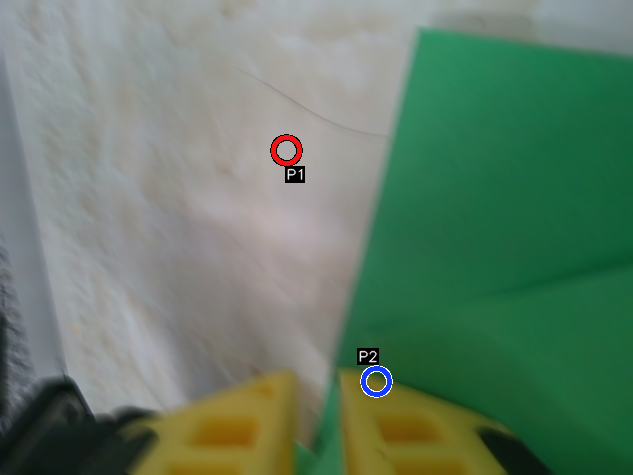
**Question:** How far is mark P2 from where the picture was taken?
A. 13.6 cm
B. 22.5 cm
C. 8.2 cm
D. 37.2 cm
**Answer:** C. 8.2 cm

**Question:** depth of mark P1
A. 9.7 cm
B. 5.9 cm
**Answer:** A. 9.7 cm

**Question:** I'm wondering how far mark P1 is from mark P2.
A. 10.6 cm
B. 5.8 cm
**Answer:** B. 5.8 cm

